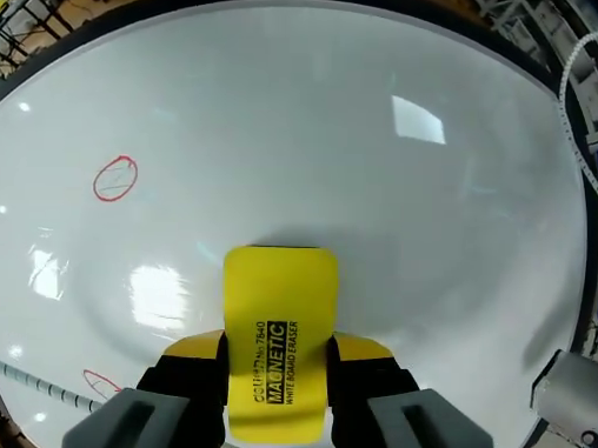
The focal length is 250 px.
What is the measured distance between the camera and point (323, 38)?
0.14 metres

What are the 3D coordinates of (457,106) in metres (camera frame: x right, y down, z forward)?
(0.118, -0.086, 0.140)

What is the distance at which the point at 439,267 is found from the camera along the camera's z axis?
5.20 inches

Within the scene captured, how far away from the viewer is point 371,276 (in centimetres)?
12.9

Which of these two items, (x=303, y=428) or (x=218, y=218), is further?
(x=218, y=218)

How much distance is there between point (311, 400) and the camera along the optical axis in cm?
9.1

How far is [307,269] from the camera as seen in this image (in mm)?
100

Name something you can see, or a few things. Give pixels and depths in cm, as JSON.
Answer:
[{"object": "glossy white whiteboard", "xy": [366, 116], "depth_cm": 13.5}, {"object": "yellow block-shaped eraser", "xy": [274, 334], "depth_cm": 9.3}]

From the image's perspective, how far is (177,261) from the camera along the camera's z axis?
12.4 cm

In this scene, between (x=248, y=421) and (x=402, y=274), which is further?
(x=402, y=274)

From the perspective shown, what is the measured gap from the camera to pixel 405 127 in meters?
0.14

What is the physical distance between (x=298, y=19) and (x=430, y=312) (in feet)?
0.72

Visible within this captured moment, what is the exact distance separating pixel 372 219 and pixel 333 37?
0.13 meters

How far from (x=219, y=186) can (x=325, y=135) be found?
0.07 metres

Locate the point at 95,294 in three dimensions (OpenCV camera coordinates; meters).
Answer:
(-0.134, 0.047, 0.119)

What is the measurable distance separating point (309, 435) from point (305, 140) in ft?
0.51

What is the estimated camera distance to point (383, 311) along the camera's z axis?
0.422 ft
